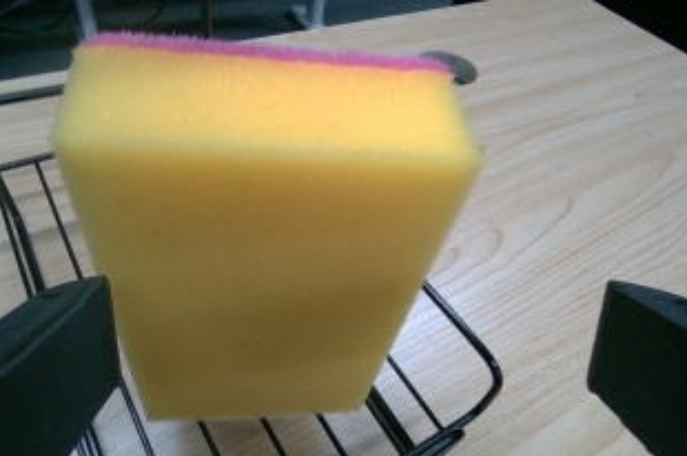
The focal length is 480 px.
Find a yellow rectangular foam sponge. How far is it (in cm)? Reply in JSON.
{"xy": [269, 164], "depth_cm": 7.8}
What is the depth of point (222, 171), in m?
0.077
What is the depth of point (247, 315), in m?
0.110
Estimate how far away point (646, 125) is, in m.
0.362
